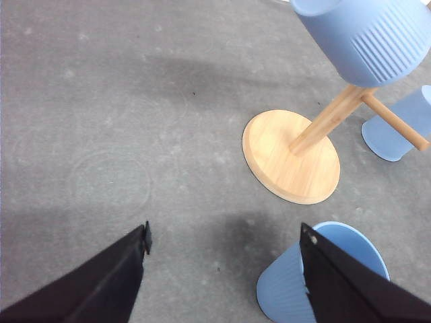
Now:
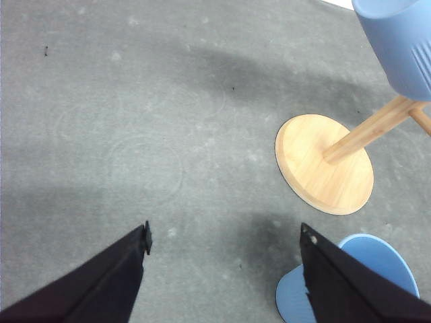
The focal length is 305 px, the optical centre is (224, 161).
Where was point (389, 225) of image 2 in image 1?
[359, 208]
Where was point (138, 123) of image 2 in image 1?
[99, 139]
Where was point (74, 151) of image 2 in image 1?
[33, 176]
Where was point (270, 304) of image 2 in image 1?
[252, 302]
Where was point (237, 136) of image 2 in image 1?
[202, 140]
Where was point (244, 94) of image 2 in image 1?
[206, 98]
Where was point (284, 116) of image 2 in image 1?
[247, 115]
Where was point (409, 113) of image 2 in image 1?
[361, 99]
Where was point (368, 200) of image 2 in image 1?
[336, 187]
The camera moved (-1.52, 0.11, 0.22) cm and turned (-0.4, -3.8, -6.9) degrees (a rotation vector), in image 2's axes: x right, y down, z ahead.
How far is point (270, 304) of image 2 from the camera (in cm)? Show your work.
In image 1: (252, 302)
Lens distortion: small
Corrected for the turn = (252, 302) rotated by (0.4, 3.8, 6.9) degrees = (255, 304)
Disparity in x = 255 - 270 = -15 px
Pixels from centre = 255 - 224 = 31 px
Depth = (focal length · move right - pixels from centre · move ahead) / disparity = (305 · (-1.52) - 31 · 0.22) / (-15) = (-463.6 - 6.82) / (-15) = -470.42 / (-15) = 31.4 cm
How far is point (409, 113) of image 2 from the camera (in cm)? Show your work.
In image 1: (361, 99)
Lens distortion: small
Corrected for the turn = (361, 99) rotated by (0.4, 3.8, 6.9) degrees = (393, 113)
Disparity in x = 393 - 409 = -16 px
Pixels from centre = 393 - 224 = 169 px
Depth = (focal length · move right - pixels from centre · move ahead) / disparity = (305 · (-1.52) - 169 · 0.22) / (-16) = (-463.6 - 37.18) / (-16) = -500.78 / (-16) = 31.3 cm
